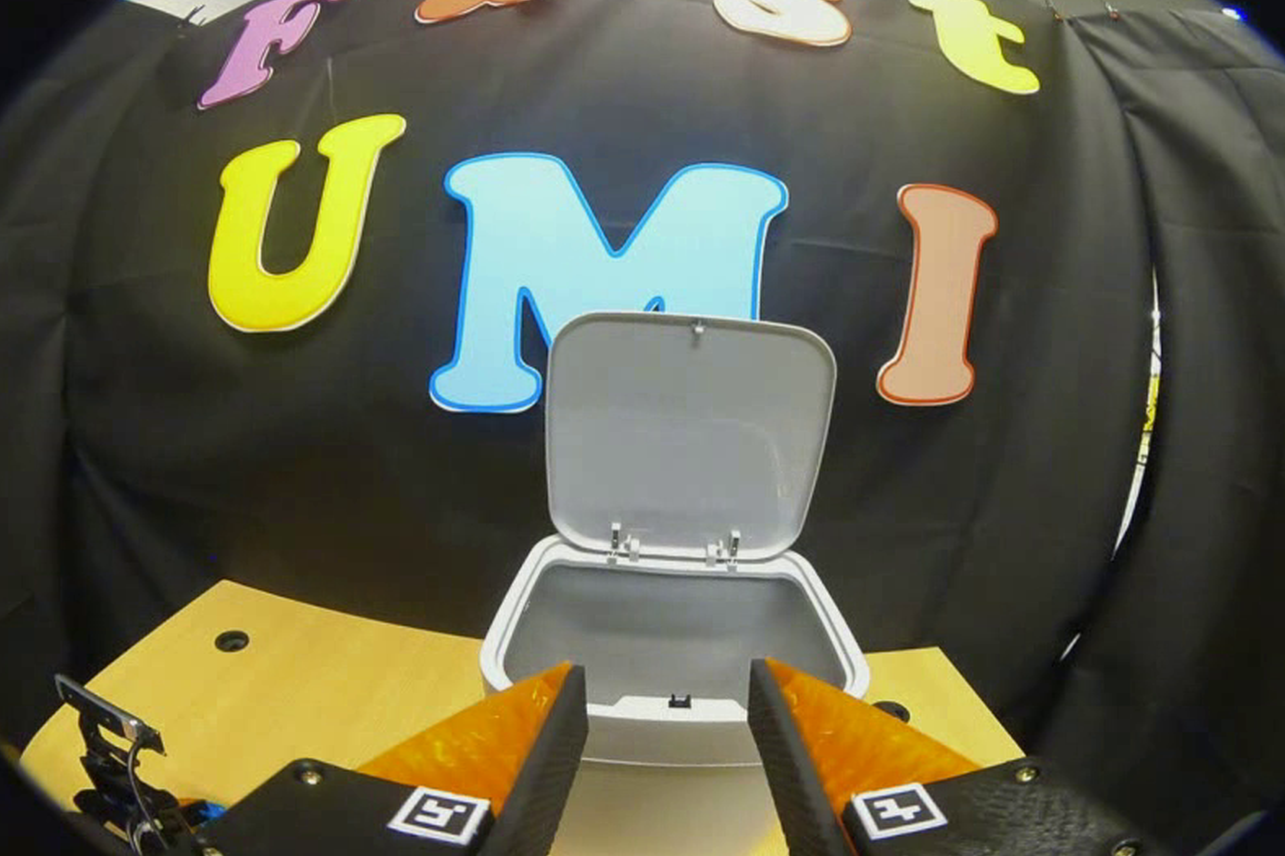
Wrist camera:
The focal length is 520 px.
(1) Set the gripper width for the white plastic bin lid: how wide is it? Tell me briefly.
Solution: Around 0.187 metres, I'd say.
(2) Find the distance between the white plastic bin lid and the camera. Answer in a sentence.
Solution: I'd estimate 0.336 metres.
(3) Range to the white desktop bin? Tell me briefly.
Solution: Looks like 0.394 metres.
